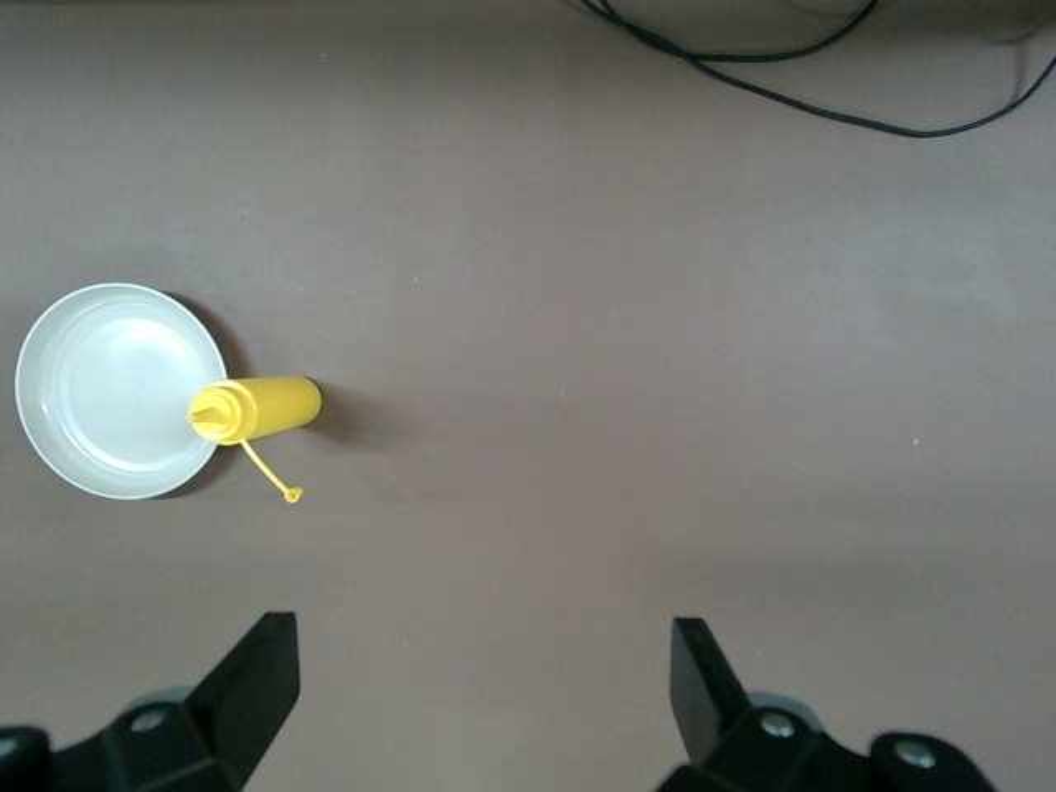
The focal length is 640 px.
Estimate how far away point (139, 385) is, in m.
0.59
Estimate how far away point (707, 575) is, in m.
0.60
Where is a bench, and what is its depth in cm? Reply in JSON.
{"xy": [660, 297], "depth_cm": 57.9}
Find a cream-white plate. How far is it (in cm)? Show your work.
Position in the image: (98, 386)
Edges: (102, 495), (134, 285)
Size in pixels = sqrt((134 - 102)^2 + (495 - 285)^2) = 212 px
Physical size ≈ 19.8 cm
Distance from the camera = focal length * physical size / size in pixels = 640 * 19.8 / 212 = 59.8 cm
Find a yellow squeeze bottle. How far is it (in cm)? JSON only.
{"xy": [258, 406], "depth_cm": 46.6}
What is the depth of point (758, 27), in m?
0.56
